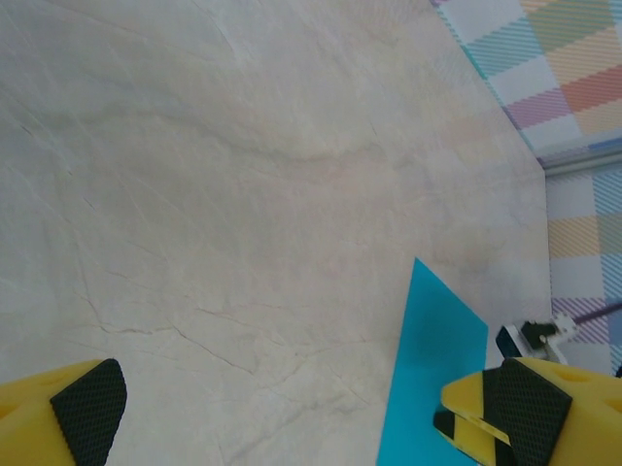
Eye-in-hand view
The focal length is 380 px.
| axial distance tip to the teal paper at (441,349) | 240 mm. |
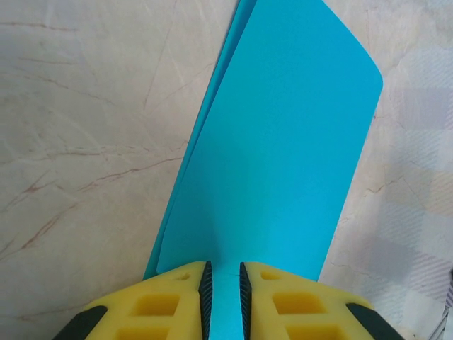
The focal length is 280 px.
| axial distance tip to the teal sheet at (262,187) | 23 mm. |
